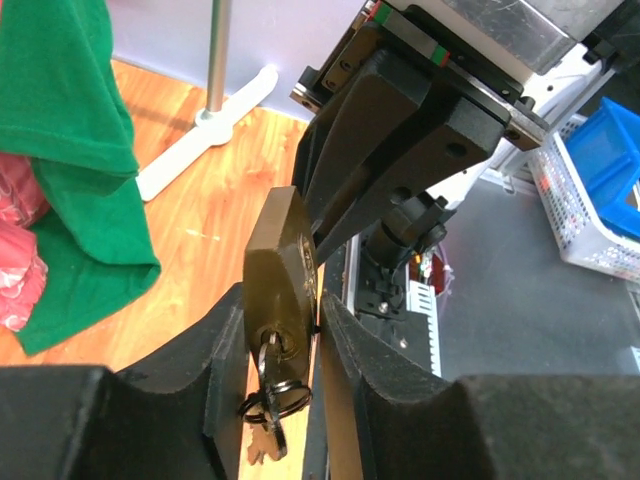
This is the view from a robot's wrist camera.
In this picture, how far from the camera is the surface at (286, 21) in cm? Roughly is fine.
69
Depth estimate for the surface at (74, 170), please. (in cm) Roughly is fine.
33
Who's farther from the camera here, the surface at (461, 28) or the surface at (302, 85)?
surface at (302, 85)
